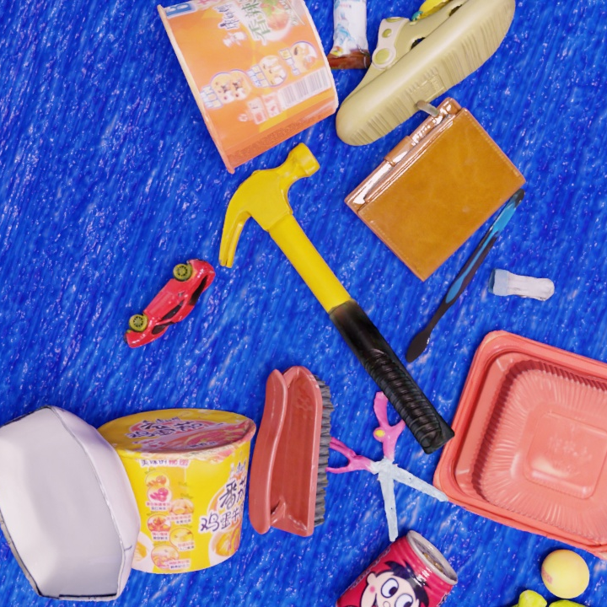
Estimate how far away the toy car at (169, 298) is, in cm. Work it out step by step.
Opposite edges: (206, 261), (130, 347)
True size across the line of sight ≈ 10.6 cm
Apparent size = √((206 - 130)² + (347 - 261)²) = 115 px
Focal length ≈ 770 px
Distance from the camera = focal length × true size / apparent size = 770 × 10.6 / 115 = 71.0 cm
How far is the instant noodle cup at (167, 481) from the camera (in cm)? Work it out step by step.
Opposite edges: (176, 408), (176, 573)
True size across the line of sight ≈ 14.3 cm
Apparent size = 573 - 408 = 165 px
Distance from the camera = focal length × true size / apparent size = 770 × 14.3 / 165 = 66.7 cm
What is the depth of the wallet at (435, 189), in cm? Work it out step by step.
Opposite edges: (381, 240), (490, 136)
True size across the line of sight ≈ 13.3 cm
Apparent size = √((490 - 381)² + (240 - 136)²) = 151 px
Distance from the camera = focal length × true size / apparent size = 770 × 13.3 / 151 = 67.8 cm
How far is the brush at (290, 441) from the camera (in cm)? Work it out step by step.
Opposite edges: (298, 365), (283, 530)
True size across the line of sight ≈ 14.6 cm
Apparent size = √((298 - 283)² + (530 - 365)²) = 166 px
Distance from the camera = focal length × true size / apparent size = 770 × 14.6 / 166 = 67.7 cm
